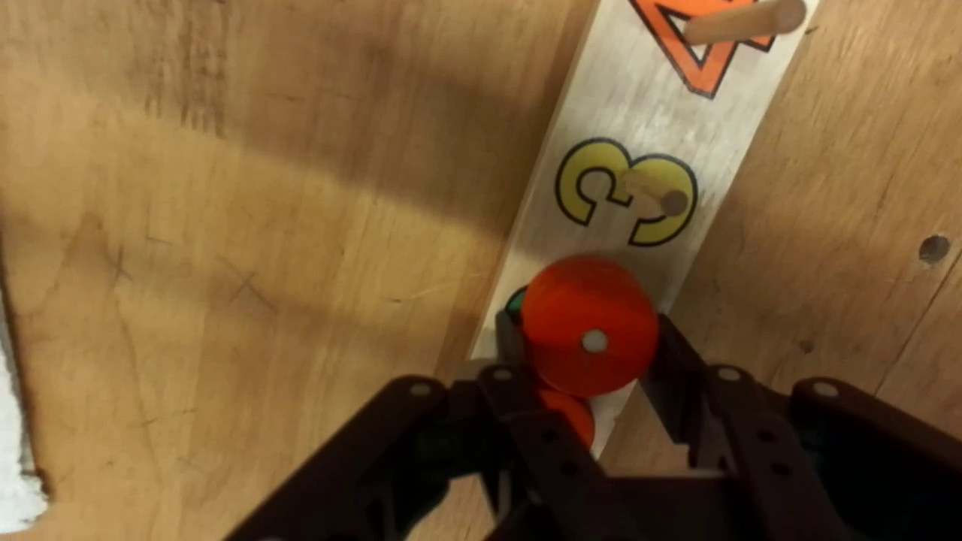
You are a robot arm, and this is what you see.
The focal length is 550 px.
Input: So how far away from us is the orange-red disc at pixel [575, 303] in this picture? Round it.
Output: approx. 6 inches
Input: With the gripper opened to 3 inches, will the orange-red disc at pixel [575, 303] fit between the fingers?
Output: yep
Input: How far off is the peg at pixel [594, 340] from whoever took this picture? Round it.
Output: approx. 6 inches
